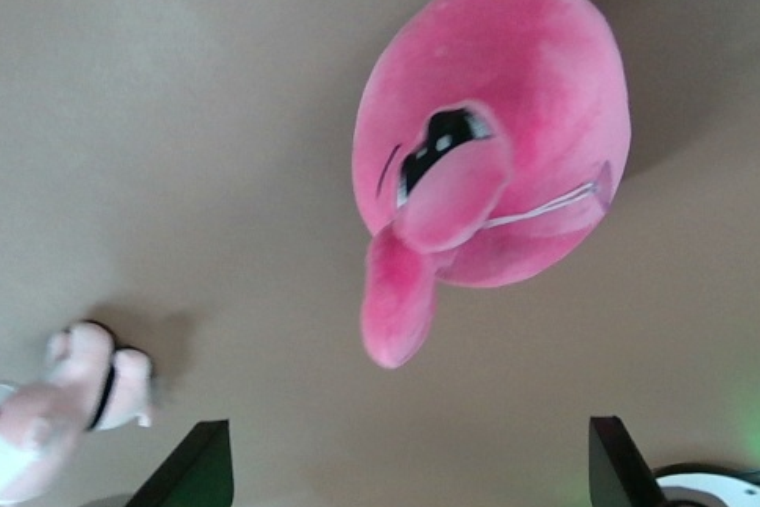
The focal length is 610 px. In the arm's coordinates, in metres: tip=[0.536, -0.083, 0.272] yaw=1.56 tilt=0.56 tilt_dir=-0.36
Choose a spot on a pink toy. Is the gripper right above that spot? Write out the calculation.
Pink toy: pixel (490, 140)
Going straight down, the gripper lands at: (470, 222)
Gap right in the picture ≈ 0.004 m
Gap up in the picture ≈ 0.026 m
Picture right, in the arm's axes = (cos(yaw), sin(yaw)) = (cos(1.56), sin(1.56)) = (0.011, 1.000)
Picture up, in the arm's axes = (-sin(yaw), cos(yaw)) = (-1.000, 0.011)
Move = gap right × picture right + gap up × picture up = 0.004 × (0.011, 1.000) + 0.026 × (-1.000, 0.011) = (-0.026, 0.004) m
New position = tip + move = (0.536, -0.083) + (-0.026, 0.004) = (0.510, -0.079) m
Length of the move = √((-0.026)² + 0.004²) = 0.026 m
Lined up (within 0.02 m)? 0.026 ≥ 0.02, so no
